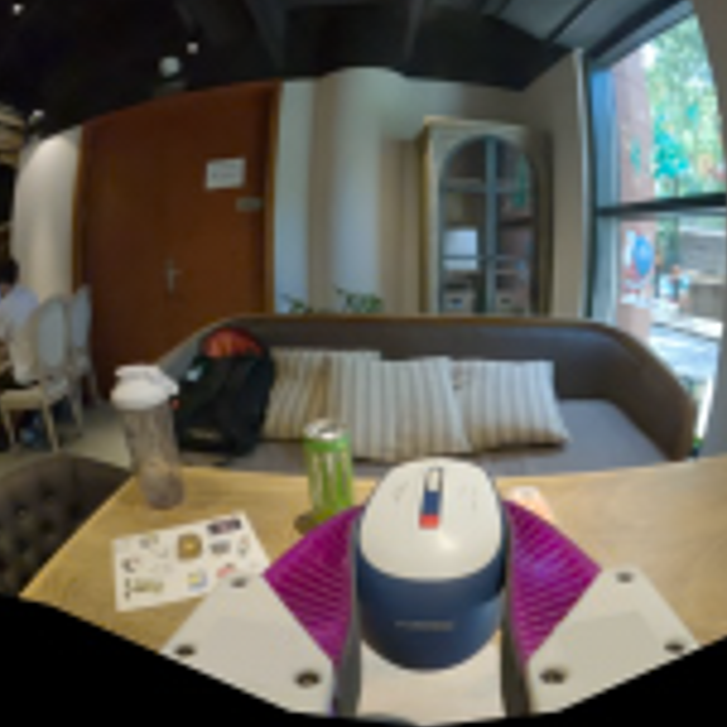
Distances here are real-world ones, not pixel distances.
Q: Measure the straight-line distance from the point at [243, 363] to the point at [214, 272].
A: 5.8 ft
Q: How far is the point at [604, 185] from where the picture was taken?
A: 6.6 ft
Q: What's the range from the camera to the point at [214, 272]?
A: 9.9 ft
Q: does the point at [243, 363] exceed 2 ft in distance from the camera
Yes or no?
A: yes
Q: Is the point at [334, 320] nearer to the point the photo was taken from than the point at [488, 137]? Yes or no?
A: yes
Q: Tell me the distance between the camera and the point at [416, 117].
A: 9.1 ft
Q: Estimate how far the point at [488, 137] lies from the point at [604, 185] in the physical scene.
A: 2.7 ft
